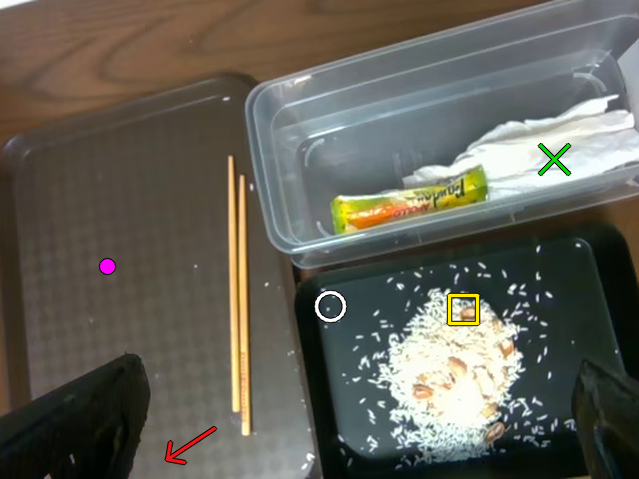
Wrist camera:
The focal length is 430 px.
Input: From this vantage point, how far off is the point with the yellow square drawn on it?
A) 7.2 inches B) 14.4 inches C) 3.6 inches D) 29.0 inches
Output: B)
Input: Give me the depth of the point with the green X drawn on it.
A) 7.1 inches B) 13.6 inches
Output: B)
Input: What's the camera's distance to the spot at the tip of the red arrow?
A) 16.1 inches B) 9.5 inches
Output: A)
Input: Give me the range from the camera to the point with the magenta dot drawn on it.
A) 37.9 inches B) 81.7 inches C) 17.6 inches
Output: C)
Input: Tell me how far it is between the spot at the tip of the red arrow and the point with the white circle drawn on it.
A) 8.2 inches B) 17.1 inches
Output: A)
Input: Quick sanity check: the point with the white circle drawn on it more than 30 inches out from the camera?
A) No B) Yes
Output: A)
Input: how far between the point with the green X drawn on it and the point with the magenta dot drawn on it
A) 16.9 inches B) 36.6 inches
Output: A)
